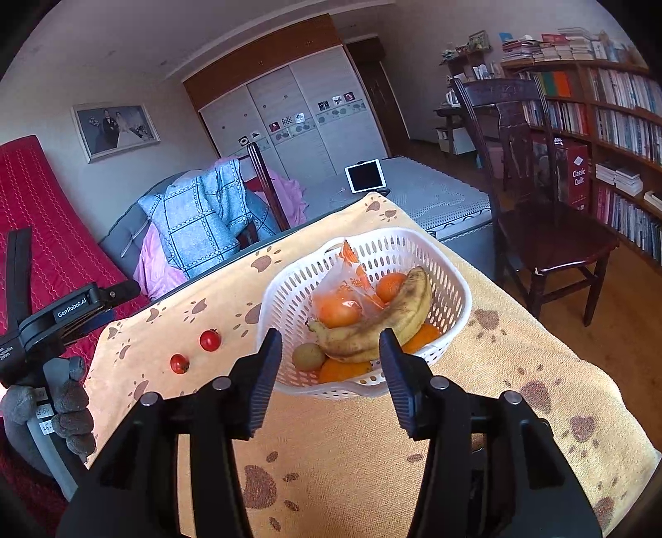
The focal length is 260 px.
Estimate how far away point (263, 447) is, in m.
0.185
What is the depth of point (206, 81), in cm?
269.9
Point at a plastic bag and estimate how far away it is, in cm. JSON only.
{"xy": [352, 286], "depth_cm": 21.6}
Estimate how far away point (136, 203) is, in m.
1.466
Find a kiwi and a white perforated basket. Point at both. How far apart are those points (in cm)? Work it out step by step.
Kiwi: at (308, 356), depth ≈ 20.4 cm
White perforated basket: at (451, 286), depth ≈ 18.1 cm
Gap across the image ≈ 12.7 cm
Depth gap = 20.4 − 18.1 = 2.3 cm
Straight-line distance = √(gap across the image² + depth gap²) = √(12.7² + 2.3²) = 12.9 cm
